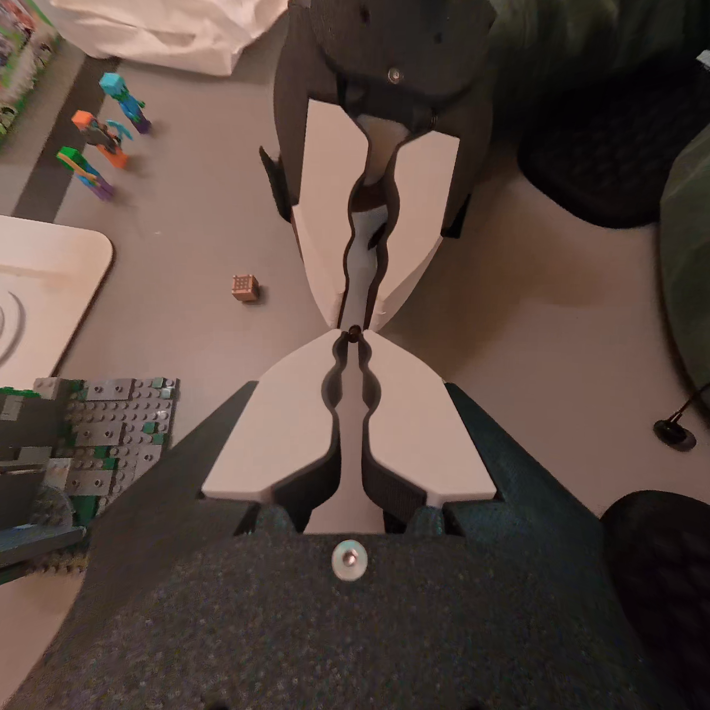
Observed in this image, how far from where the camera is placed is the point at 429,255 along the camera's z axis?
13.7cm

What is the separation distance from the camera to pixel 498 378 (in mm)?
210

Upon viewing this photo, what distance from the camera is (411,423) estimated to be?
0.08 metres

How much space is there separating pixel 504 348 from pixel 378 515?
0.14 meters

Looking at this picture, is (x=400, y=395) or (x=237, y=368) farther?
(x=237, y=368)

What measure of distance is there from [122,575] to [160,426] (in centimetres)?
19.1

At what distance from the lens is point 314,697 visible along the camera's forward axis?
0.04 meters

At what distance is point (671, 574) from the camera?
0.512 ft

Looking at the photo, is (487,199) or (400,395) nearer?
(400,395)

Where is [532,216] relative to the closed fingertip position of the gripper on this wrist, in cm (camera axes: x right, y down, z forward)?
(14.7, -10.4, 10.1)

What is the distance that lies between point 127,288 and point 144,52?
26.5 cm

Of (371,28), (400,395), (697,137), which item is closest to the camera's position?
(400,395)

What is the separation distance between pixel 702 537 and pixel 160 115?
54.2 centimetres

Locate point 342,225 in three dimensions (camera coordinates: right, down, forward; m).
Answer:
(-0.005, -0.056, 0.128)

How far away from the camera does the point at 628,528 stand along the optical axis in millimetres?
168

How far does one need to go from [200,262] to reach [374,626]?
0.916ft

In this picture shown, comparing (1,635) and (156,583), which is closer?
(156,583)

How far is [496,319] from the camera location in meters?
0.22

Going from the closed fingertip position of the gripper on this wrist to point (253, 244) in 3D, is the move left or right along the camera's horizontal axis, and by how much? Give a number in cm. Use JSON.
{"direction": "left", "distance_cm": 8.6}

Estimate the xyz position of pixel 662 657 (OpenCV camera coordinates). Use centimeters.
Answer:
(15.1, 14.9, 14.7)

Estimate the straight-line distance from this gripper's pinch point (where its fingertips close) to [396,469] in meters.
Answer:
0.08

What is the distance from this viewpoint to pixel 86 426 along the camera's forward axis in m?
0.21

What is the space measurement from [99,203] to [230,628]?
376 millimetres

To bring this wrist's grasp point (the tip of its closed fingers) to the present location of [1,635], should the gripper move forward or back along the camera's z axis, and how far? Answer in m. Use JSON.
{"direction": "forward", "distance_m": 0.042}

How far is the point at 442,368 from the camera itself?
21.5 cm

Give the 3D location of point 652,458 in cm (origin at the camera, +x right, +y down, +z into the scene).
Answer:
(18.9, 6.6, 18.9)

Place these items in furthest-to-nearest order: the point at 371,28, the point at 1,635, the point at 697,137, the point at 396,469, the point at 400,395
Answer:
the point at 697,137 → the point at 1,635 → the point at 371,28 → the point at 400,395 → the point at 396,469
